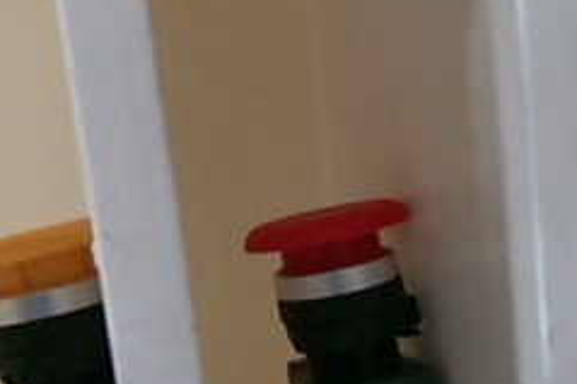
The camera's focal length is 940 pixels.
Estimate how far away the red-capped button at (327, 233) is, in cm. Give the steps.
True size: about 1.4 cm
Endpoints: (322, 208), (335, 269)
Apparent size = sqrt((335 - 322)^2 + (269 - 208)^2) = 62 px
Depth = focal length * true size / apparent size = 940 * 1.4 / 62 = 21.2 cm
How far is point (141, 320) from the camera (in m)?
0.125
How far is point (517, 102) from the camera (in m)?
0.144
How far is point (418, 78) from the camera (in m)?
0.188
